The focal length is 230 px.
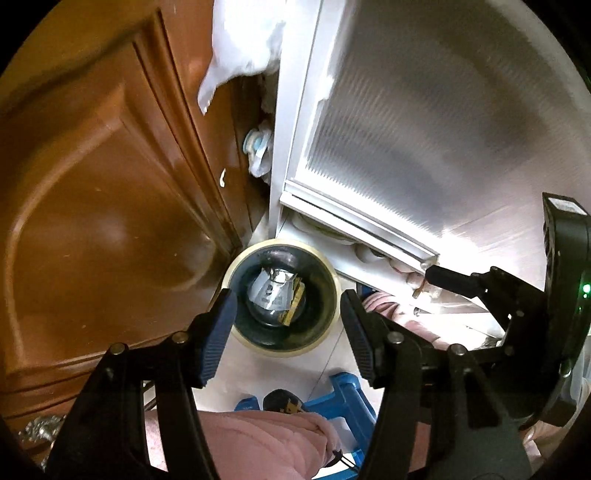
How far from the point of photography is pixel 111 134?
82 millimetres

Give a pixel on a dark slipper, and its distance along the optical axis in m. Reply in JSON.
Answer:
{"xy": [283, 403], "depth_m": 0.381}

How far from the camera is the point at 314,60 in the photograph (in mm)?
109

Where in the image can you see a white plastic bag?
[240, 37]

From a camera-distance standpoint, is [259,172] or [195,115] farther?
[259,172]

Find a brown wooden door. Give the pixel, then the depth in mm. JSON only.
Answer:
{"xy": [111, 185], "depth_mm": 101}

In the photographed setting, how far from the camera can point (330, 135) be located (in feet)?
0.582

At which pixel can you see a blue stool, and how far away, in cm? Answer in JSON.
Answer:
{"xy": [344, 395], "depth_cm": 44.1}

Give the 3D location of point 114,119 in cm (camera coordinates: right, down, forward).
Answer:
(-8.9, -5.6, 7.8)

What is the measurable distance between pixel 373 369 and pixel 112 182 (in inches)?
6.30

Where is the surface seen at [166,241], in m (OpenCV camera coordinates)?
(-0.124, 0.010, 0.202)

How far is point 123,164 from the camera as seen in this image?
0.339 feet

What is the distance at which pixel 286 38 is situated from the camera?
0.306 ft

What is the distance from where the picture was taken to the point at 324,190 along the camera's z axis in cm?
25.8

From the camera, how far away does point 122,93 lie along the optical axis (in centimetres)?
7.3

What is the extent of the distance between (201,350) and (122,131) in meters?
0.114

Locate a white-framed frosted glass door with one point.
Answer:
(406,129)

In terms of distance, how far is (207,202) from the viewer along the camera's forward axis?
0.245 meters

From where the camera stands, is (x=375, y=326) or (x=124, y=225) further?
(x=124, y=225)

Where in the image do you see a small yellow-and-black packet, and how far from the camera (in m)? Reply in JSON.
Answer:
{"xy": [294, 307], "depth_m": 0.582}

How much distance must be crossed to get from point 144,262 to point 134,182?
0.294 ft

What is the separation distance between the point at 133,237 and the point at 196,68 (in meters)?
0.131

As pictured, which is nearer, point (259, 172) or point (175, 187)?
point (175, 187)
